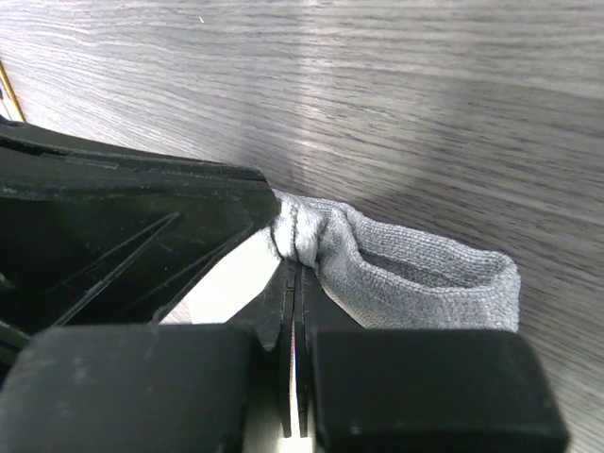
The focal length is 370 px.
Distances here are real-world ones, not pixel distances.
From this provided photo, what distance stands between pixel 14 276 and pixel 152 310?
3.8 cm

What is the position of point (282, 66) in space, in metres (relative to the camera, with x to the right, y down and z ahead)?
(-0.007, -0.054, 0.125)

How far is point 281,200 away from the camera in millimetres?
139

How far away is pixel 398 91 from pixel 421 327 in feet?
0.227

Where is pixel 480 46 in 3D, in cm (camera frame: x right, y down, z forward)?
(4.0, -4.1, 8.3)

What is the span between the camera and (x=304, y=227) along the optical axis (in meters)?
0.133

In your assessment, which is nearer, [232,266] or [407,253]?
[407,253]

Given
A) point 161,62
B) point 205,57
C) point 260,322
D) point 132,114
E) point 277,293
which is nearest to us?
point 260,322

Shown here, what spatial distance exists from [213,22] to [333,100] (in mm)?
64

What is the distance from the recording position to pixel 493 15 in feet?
0.261

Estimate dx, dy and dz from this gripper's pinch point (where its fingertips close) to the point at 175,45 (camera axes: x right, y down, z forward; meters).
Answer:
(-0.054, -0.098, 0.014)

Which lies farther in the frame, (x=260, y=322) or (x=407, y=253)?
(x=407, y=253)

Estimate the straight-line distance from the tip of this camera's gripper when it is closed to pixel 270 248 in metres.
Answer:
0.014

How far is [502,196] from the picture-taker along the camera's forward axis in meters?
0.092

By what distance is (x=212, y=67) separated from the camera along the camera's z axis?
151 millimetres

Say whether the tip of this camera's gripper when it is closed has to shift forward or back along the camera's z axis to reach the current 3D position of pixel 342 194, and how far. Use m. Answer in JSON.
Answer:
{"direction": "back", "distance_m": 0.022}

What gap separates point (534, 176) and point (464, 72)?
0.029m

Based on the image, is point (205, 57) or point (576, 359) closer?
point (576, 359)

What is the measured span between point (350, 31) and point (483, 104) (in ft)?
0.140

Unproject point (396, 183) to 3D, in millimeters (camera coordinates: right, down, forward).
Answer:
(28, -13, 111)

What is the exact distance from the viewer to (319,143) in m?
0.126

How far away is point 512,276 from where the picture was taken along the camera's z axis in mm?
94

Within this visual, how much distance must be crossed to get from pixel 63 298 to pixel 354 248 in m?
0.086

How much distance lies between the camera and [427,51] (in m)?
0.091

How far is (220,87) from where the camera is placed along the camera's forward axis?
0.498 ft

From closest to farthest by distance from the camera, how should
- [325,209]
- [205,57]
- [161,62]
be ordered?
[325,209] → [205,57] → [161,62]

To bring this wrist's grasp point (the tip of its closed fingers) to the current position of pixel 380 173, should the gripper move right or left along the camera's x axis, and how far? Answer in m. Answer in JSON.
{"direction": "right", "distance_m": 0.027}
